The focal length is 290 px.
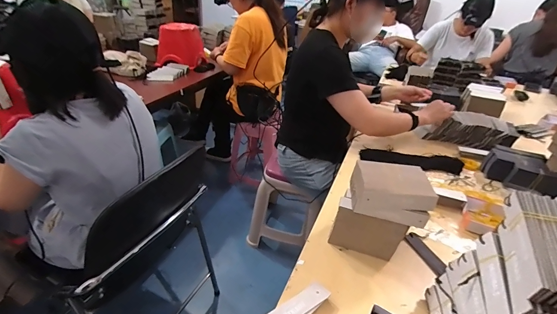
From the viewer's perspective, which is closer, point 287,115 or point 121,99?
point 121,99

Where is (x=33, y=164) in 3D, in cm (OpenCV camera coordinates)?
(-54.5, 1.6, 62.1)

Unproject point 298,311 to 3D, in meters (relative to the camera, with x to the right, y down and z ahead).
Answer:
(0.030, 0.245, 0.460)

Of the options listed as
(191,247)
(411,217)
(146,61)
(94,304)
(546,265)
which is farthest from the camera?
(146,61)

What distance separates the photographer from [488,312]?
0.36 meters

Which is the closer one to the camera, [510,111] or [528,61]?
[510,111]

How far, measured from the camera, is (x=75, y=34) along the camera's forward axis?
0.69 m

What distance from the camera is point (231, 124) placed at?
2.03 meters

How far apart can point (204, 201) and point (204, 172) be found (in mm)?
209

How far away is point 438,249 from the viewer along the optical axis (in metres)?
0.63

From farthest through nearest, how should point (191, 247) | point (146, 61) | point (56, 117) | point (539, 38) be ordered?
point (539, 38)
point (146, 61)
point (191, 247)
point (56, 117)

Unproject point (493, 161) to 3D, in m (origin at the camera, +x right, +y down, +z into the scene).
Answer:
(0.625, 0.016, 0.889)

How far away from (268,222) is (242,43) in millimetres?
952

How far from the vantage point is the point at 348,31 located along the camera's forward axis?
1.01 meters

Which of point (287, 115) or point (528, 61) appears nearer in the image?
point (287, 115)

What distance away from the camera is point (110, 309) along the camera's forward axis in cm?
106.7

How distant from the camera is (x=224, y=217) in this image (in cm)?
170.1

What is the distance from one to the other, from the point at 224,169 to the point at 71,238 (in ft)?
4.61

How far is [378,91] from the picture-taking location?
1294mm

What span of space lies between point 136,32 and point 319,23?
1585 mm

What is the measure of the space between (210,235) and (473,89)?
1468 mm

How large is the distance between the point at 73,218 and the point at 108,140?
0.25 metres

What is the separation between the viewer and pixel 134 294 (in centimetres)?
113.3
